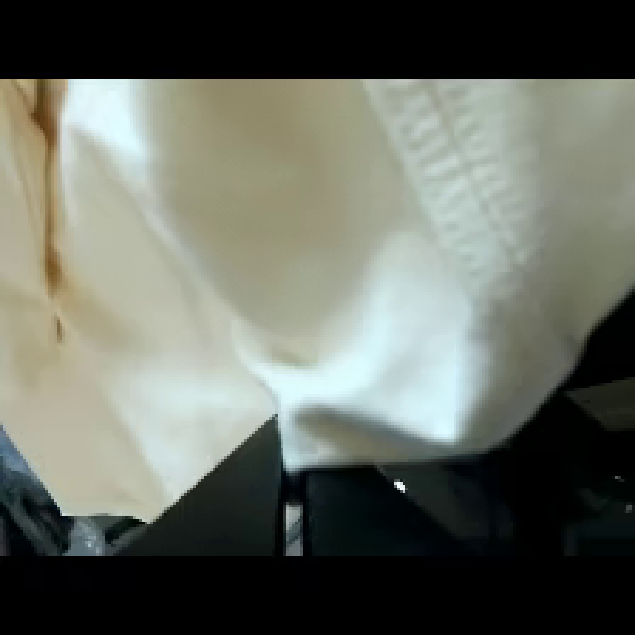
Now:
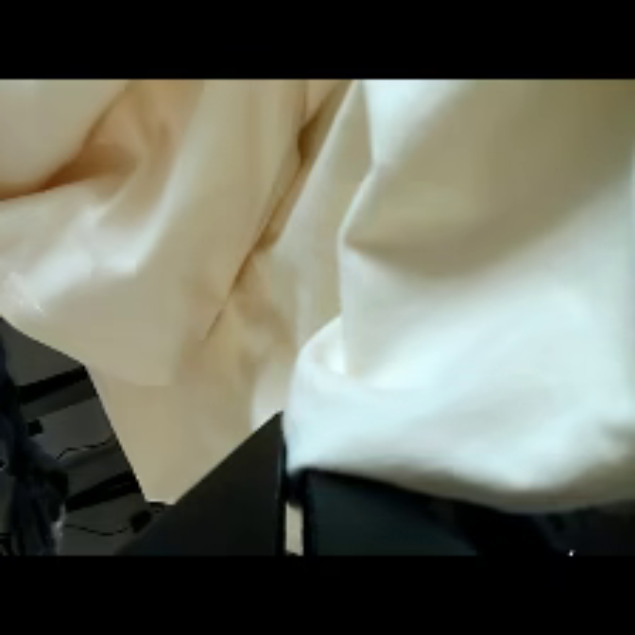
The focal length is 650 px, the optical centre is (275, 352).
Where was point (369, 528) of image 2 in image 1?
on the gripper
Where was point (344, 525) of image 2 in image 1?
on the gripper
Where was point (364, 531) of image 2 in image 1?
on the gripper
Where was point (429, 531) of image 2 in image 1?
on the gripper
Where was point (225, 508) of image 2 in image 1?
on the gripper
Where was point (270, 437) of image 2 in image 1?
on the gripper
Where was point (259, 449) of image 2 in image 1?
on the gripper
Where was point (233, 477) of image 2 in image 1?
on the gripper
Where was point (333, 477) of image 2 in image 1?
on the gripper
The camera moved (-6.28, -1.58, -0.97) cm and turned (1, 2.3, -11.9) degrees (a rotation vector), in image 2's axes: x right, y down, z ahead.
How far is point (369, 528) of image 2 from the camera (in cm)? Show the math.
Same point in image 1: it moves with the camera, so can't triangulate
Estimated depth ≈ 10.4 cm
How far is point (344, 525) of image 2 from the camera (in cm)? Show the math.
Same point in image 1: it moves with the camera, so can't triangulate
Estimated depth ≈ 10.6 cm
